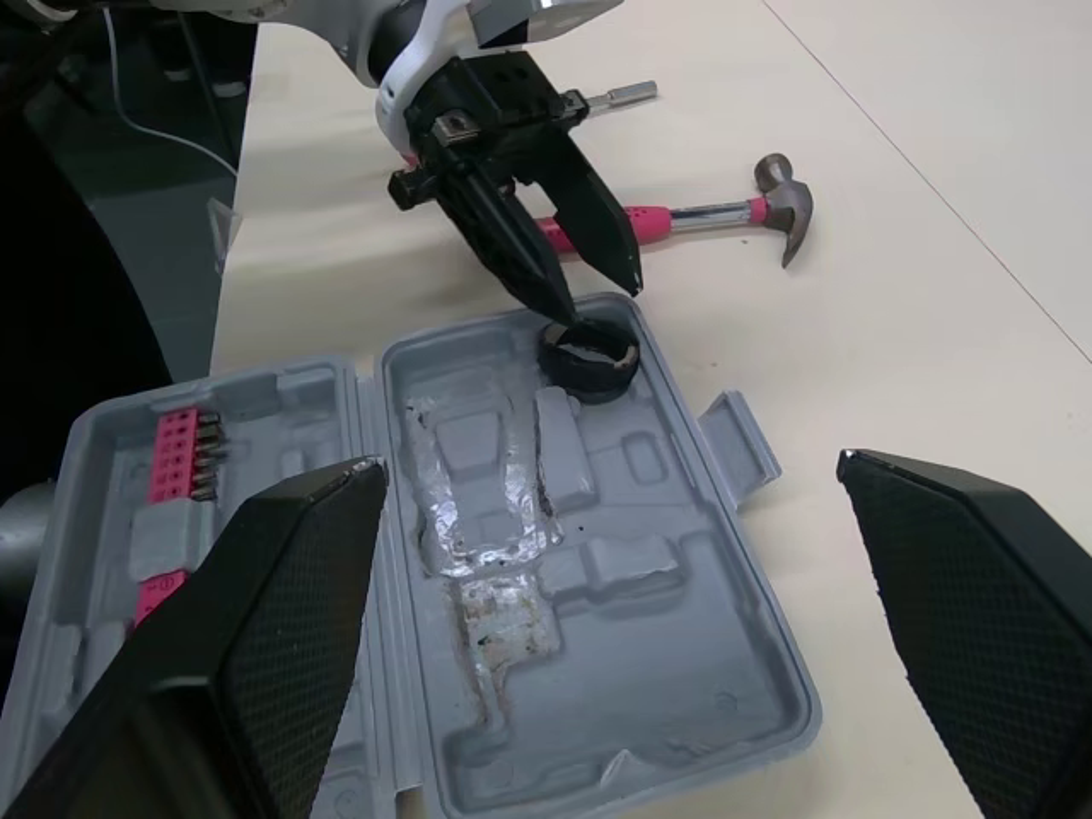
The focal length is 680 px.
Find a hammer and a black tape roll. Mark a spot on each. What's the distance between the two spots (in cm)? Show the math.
Hammer: pixel (782, 209), depth: about 36.4 cm
Black tape roll: pixel (589, 379), depth: about 28.5 cm
Difference across the image: about 14.4 cm
Depth difference = 36.4 - 28.5 = 7.9 cm
Straight-line distance = sqrt(difference across the image^2 + depth difference^2) = sqrt(14.4^2 + 7.9^2) = 16.4 cm
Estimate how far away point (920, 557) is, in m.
0.082
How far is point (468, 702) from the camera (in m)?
0.217
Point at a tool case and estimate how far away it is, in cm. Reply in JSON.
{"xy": [577, 649], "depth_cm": 22.8}
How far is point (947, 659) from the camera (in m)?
0.076
